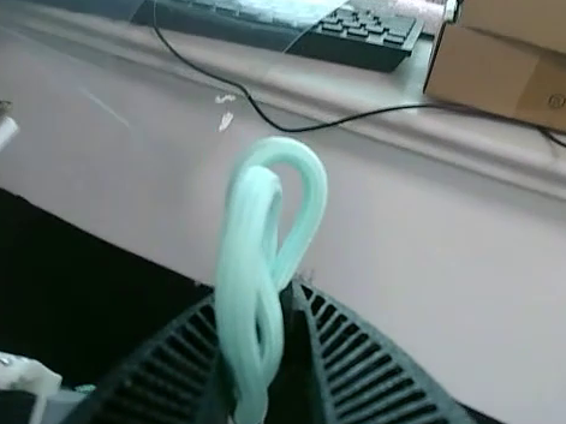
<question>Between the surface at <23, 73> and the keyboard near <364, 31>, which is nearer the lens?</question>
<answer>keyboard near <364, 31></answer>
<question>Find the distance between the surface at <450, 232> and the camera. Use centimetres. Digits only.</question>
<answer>43.4</answer>
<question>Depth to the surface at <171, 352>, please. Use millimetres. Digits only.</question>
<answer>107</answer>
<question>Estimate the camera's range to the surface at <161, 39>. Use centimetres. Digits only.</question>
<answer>45.8</answer>
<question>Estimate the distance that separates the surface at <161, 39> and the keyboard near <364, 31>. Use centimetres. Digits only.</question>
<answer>16.8</answer>
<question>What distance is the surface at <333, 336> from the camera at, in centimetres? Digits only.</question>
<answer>10.9</answer>
